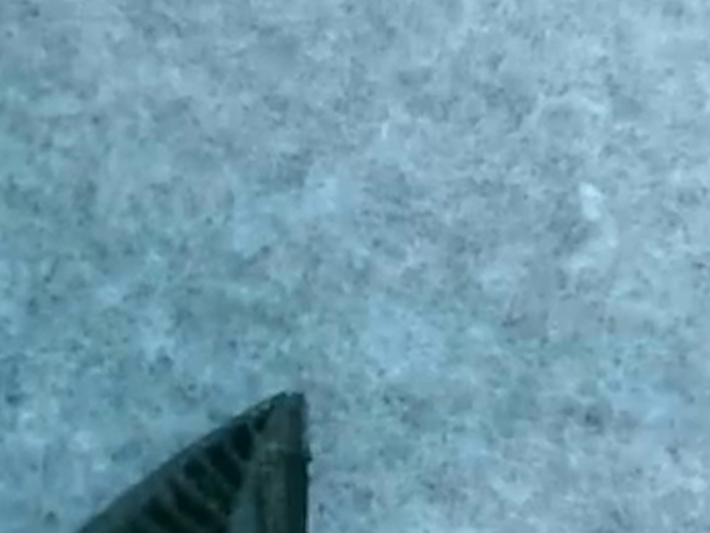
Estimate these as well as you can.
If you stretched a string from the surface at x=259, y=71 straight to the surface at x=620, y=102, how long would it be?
5.3 cm.
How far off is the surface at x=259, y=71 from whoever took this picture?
13.0 cm.
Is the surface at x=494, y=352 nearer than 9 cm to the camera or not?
No.
